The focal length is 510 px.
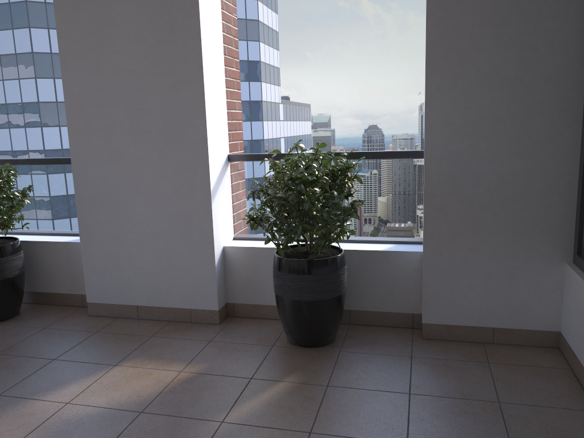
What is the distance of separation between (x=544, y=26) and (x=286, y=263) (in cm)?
182

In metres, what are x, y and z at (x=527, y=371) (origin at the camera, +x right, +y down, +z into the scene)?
(1.21, 0.78, 2.59)

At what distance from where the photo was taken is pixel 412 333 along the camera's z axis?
3.11 metres

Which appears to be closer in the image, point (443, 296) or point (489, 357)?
point (489, 357)

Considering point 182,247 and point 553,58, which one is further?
point 182,247

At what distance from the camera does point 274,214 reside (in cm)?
275

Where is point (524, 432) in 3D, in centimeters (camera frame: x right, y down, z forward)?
(96, 88, 210)

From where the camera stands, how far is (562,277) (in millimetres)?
2768

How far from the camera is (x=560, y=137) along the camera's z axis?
104 inches

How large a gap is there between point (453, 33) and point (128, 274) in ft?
8.27

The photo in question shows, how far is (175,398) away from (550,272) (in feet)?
6.86

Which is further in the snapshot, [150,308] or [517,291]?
[150,308]

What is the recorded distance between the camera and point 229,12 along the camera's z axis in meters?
3.46

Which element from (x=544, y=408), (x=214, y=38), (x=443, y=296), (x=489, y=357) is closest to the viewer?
(x=544, y=408)

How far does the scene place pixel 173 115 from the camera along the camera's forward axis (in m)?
3.16

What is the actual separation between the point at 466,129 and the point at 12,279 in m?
3.13

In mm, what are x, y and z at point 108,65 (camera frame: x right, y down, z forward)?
(-1162, -974, 3206)

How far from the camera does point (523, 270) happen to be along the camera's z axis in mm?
2812

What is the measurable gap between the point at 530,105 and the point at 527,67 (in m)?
0.19

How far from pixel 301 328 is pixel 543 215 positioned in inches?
57.5

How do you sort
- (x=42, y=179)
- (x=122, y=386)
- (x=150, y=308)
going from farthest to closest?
1. (x=42, y=179)
2. (x=150, y=308)
3. (x=122, y=386)

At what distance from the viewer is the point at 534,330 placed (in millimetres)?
2857

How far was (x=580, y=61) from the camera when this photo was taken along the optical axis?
2.56 metres
